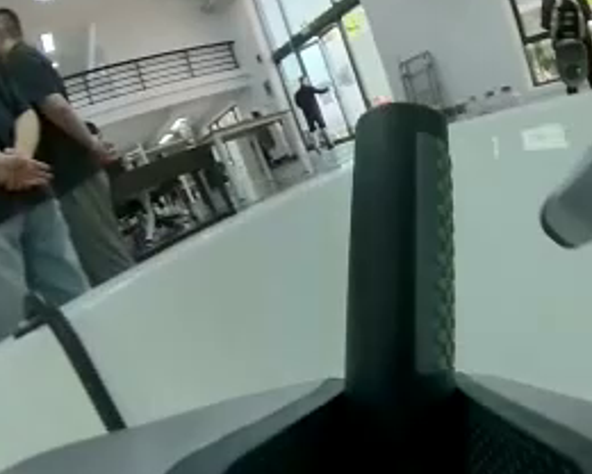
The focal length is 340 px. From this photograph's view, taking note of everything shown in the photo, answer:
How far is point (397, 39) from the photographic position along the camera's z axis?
15.416 ft

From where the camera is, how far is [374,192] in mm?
99

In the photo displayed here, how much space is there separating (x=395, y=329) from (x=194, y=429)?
0.195 ft

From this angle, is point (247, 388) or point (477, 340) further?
point (477, 340)

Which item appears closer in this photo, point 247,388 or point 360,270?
point 360,270

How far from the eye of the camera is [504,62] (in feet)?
12.018

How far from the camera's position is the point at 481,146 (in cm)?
43.6

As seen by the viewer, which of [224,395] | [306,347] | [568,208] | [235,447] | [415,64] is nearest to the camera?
[235,447]

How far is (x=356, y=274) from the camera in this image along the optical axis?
3.95 inches

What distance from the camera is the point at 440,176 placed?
0.317 ft

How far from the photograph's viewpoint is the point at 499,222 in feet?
1.442

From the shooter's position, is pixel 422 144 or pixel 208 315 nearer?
pixel 422 144

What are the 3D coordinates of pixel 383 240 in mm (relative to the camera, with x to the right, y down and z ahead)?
(25, 1, 96)

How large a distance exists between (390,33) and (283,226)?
18.301 feet

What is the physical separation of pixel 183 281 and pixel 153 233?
232.4cm

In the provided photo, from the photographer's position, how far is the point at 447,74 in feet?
14.362

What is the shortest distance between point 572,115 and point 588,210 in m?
0.375

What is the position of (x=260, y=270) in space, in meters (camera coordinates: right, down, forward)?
(-0.034, 0.031, 0.336)

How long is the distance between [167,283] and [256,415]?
0.737 ft

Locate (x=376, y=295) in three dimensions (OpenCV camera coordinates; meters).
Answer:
(0.022, 0.017, 0.096)

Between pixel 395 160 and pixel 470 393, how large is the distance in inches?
2.87

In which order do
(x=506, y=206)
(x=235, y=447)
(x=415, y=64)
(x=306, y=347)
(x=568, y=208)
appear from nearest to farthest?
(x=235, y=447) < (x=568, y=208) < (x=306, y=347) < (x=506, y=206) < (x=415, y=64)

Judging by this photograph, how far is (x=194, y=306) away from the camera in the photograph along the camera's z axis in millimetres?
299
